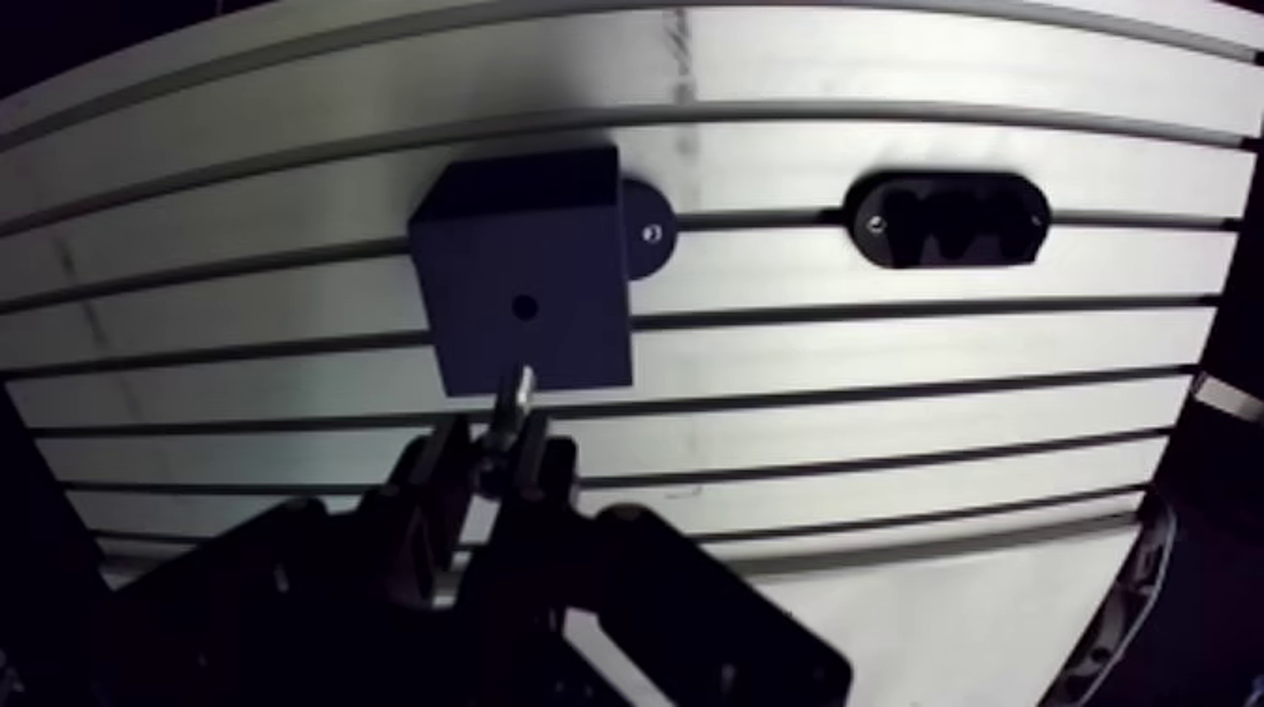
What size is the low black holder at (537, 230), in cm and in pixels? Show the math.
True size ≈ 9.6 cm
Opposite edges: (534, 154), (559, 388)
Size in the image = √((559 - 534)² + (388 - 154)²) = 235 px
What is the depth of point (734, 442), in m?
0.382
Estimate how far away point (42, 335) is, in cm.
34.3
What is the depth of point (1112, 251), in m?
0.313
